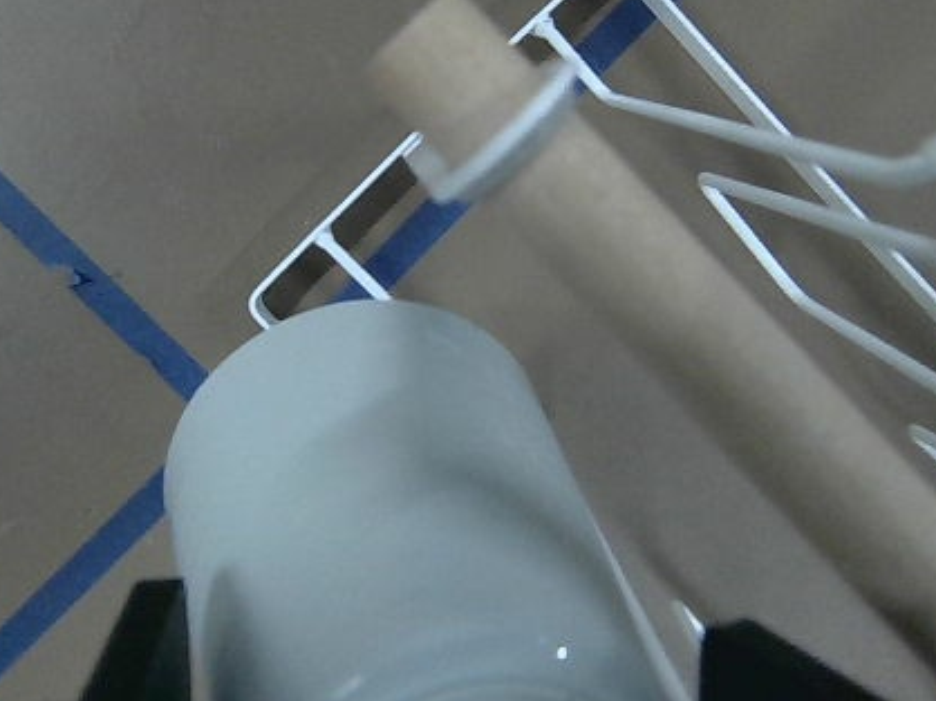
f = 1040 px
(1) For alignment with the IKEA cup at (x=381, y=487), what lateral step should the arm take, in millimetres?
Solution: Left by 9 millimetres.
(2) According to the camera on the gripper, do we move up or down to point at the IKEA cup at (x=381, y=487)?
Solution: Up.
